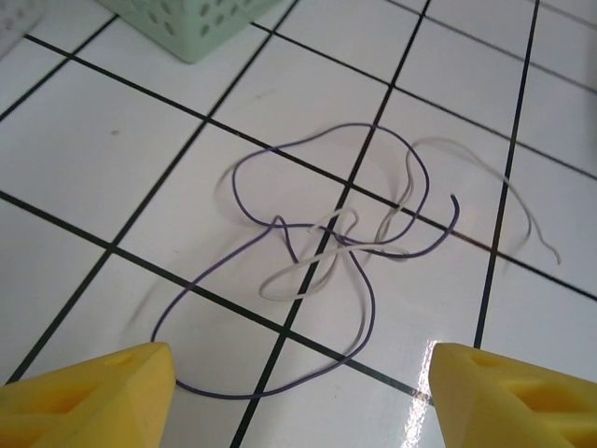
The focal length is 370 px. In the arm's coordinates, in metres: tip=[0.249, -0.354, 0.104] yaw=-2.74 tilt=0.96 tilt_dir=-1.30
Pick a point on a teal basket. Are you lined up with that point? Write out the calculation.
Teal basket: pixel (189, 28)
Spot straight below the gripper: (265, 387)
Gap right in the picture ≈ -0.059 m
Gap up in the picture ≈ 0.198 m
Picture right, in the arm's axes = (cos(yaw), sin(yaw)) = (cos(-2.74), sin(-2.74)) = (-0.920, -0.391)
Picture up, in the arm's axes = (-sin(yaw), cos(yaw)) = (0.391, -0.920)
Move = gap right × picture right + gap up × picture up = -0.059 × (-0.920, -0.391) + 0.198 × (0.391, -0.920) = (0.132, -0.159) m
New position = tip + move = (0.249, -0.354) + (0.132, -0.159) = (0.381, -0.513) m
Length of the move = √(0.132² + (-0.159)²) = 0.207 m
Lined up (within 0.02 m)? 0.207 ≥ 0.02, so no
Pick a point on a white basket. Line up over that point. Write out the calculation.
White basket: pixel (20, 14)
Spot straight below the gripper: (265, 387)
Gap right in the picture ≈ -0.163 m
Gap up in the picture ≈ 0.205 m
Picture right, in the arm's axes = (cos(yaw), sin(yaw)) = (cos(-2.74), sin(-2.74)) = (-0.920, -0.391)
Picture up, in the arm's axes = (-sin(yaw), cos(yaw)) = (0.391, -0.920)
Move = gap right × picture right + gap up × picture up = -0.163 × (-0.920, -0.391) + 0.205 × (0.391, -0.920) = (0.230, -0.125) m
New position = tip + move = (0.249, -0.354) + (0.230, -0.125) = (0.479, -0.479) m
Length of the move = √(0.230² + (-0.125)²) = 0.262 m
Lined up already (within 0.02 m)? 0.262 ≥ 0.02, so no
